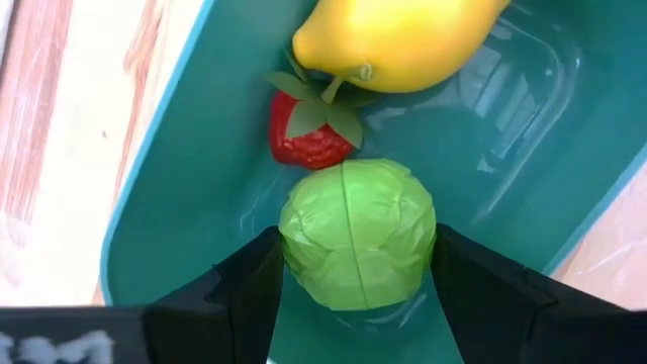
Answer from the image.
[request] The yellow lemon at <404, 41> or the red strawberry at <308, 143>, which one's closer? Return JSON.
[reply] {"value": "yellow lemon"}
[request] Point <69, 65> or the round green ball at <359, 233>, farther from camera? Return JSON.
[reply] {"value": "point <69, 65>"}
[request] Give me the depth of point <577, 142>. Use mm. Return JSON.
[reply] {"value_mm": 105}
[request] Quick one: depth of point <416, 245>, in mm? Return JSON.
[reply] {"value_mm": 89}
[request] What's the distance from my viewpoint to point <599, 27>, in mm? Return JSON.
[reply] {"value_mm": 100}
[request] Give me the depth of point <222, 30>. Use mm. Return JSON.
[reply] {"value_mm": 82}
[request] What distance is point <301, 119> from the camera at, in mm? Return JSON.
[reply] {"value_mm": 109}
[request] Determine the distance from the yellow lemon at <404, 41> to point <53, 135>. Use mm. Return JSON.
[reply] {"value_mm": 168}
